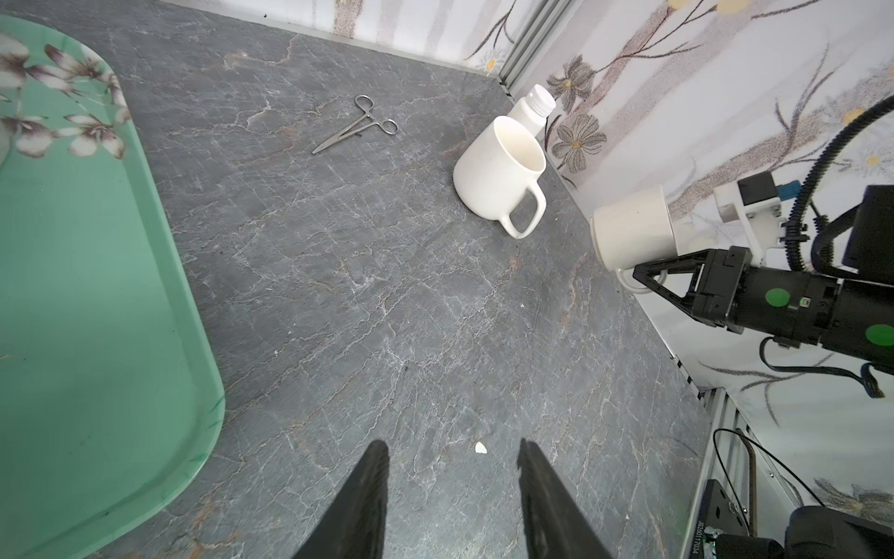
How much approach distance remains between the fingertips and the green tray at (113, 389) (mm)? approximately 65 mm
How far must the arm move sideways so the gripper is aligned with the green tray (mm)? 184 mm left
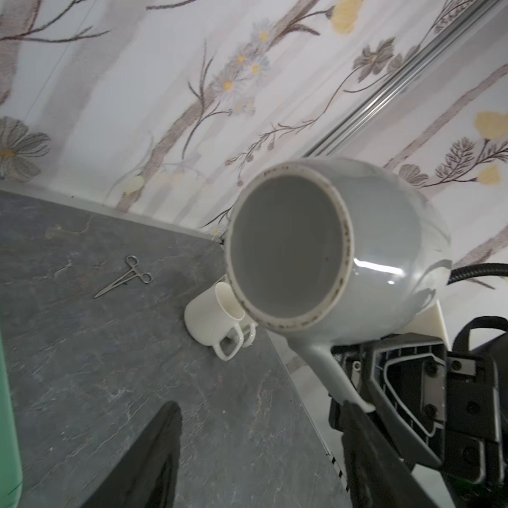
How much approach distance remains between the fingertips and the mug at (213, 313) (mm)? approximately 352 mm
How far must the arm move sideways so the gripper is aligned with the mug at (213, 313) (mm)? 86 mm left
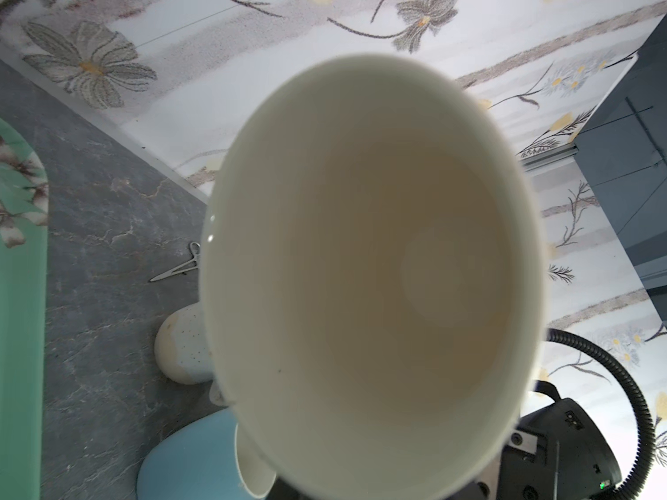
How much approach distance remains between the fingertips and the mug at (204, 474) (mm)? approximately 89 mm
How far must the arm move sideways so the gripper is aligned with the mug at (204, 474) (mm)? 145 mm left
